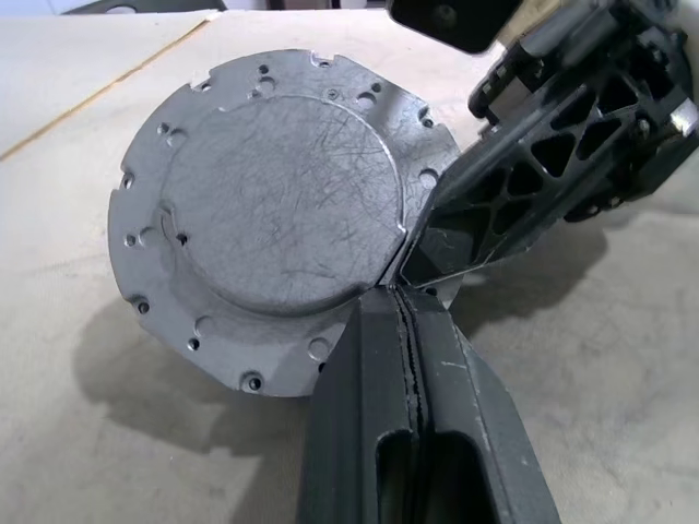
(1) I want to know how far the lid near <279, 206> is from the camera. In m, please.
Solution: The camera is 0.114 m from the lid near <279, 206>.
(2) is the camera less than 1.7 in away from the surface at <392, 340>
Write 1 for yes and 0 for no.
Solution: 0
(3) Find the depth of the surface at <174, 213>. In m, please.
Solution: About 0.114 m.
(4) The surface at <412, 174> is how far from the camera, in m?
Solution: Close to 0.117 m.
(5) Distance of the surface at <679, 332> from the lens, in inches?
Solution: Looks like 5.6 in.
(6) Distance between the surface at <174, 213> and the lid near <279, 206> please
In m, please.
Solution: Around 0.028 m.
